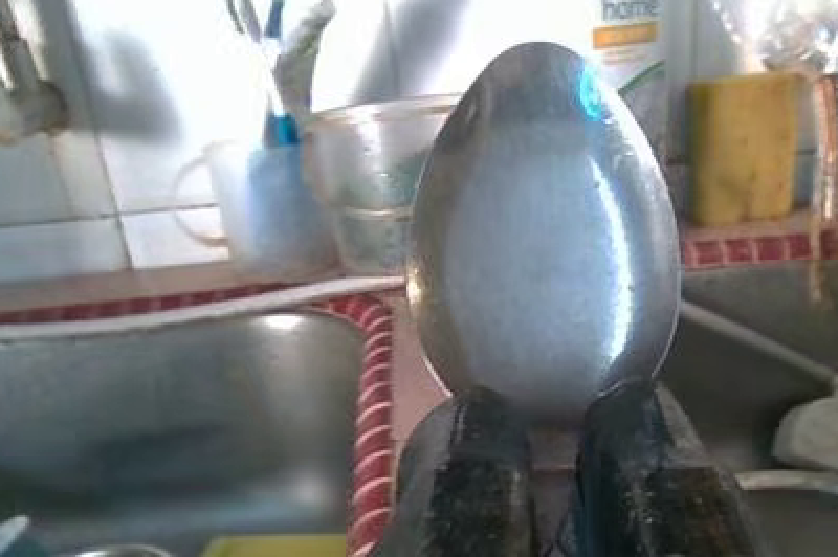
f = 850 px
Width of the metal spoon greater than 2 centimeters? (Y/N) Y
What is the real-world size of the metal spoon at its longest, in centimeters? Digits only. 5.2
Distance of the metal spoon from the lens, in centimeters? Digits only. 11.0
